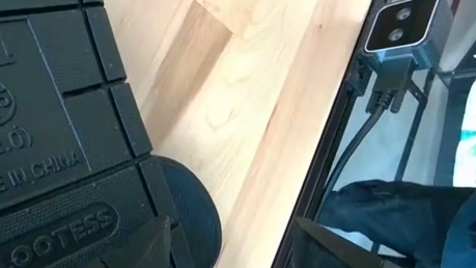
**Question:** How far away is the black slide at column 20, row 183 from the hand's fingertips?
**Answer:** Something like 6.8 cm.

